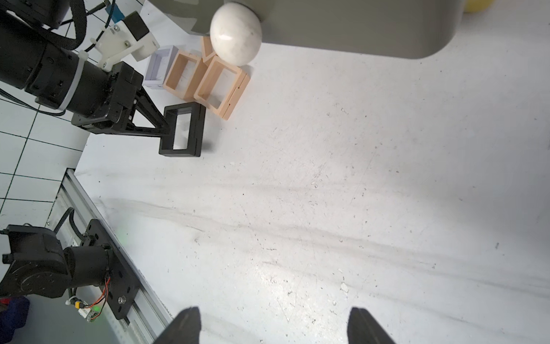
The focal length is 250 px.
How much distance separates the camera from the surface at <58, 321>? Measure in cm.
Around 49.0 centimeters.
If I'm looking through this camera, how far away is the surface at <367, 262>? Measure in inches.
Its depth is about 9.3 inches.
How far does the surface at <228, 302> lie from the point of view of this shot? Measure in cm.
It's 30.5 centimeters away.
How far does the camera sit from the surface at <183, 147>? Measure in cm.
The depth is 37.9 centimeters.
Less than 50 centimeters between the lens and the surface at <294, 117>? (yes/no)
yes
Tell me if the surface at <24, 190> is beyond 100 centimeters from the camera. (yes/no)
no
